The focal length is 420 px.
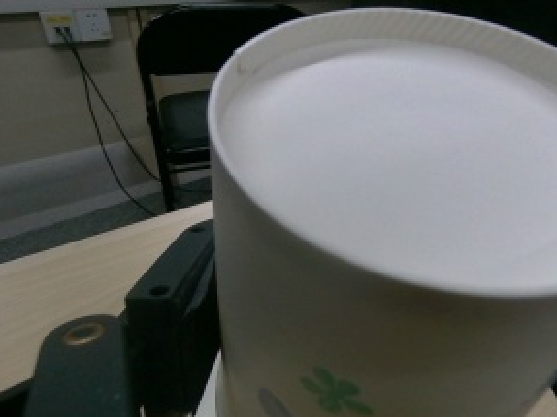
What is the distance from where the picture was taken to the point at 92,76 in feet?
4.328

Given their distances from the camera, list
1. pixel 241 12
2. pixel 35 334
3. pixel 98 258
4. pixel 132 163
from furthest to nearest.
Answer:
pixel 132 163 → pixel 241 12 → pixel 98 258 → pixel 35 334

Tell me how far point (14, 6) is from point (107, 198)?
0.616 meters

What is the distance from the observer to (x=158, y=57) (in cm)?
99.0

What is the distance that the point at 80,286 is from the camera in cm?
40.5

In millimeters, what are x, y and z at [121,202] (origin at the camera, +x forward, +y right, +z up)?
(1556, -552, 20)

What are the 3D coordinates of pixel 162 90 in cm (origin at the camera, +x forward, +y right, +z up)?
(146.1, -38.5, 39.7)

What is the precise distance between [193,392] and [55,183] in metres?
1.509

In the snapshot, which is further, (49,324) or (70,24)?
(70,24)

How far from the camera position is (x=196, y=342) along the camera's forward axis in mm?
77

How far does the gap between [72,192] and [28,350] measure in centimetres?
121.3

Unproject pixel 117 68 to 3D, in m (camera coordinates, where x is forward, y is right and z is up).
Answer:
(1.341, -0.486, 0.426)

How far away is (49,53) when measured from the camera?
4.072 ft

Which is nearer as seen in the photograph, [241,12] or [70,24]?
[241,12]

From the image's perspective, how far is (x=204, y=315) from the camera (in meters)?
0.078

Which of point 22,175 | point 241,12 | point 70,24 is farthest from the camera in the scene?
point 22,175

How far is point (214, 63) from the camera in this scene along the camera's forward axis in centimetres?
103.1

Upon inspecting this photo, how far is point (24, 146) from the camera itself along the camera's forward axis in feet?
4.347

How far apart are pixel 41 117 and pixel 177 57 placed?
0.560 m

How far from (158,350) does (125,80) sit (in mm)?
1437

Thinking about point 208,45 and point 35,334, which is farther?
point 208,45

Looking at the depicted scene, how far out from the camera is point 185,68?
102.2 centimetres

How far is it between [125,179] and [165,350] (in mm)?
1548
